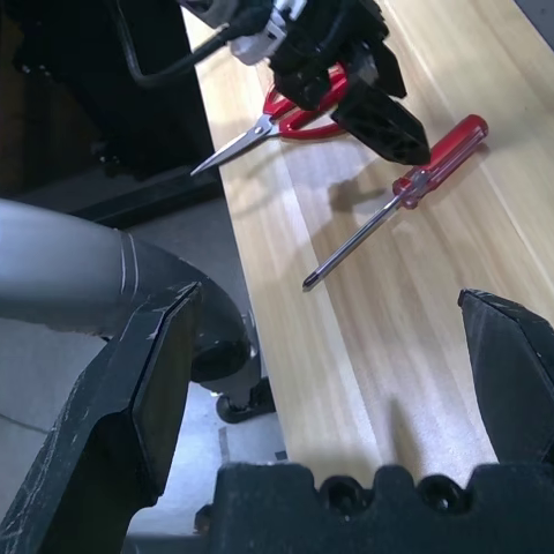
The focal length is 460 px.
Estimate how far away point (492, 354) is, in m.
0.107
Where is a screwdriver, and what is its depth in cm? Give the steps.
Position in the image: (469, 133)
Endpoints: (303, 288), (485, 121)
Apparent span = sqrt((485 - 303)^2 + (288 - 121)^2) = 247 px
True span: about 18.2 cm
Depth = focal length * true span / apparent span = 460 * 18.2 / 247 = 33.9 cm
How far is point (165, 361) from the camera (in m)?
0.093
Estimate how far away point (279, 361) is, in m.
0.296
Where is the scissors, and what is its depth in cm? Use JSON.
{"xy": [282, 120], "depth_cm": 38.5}
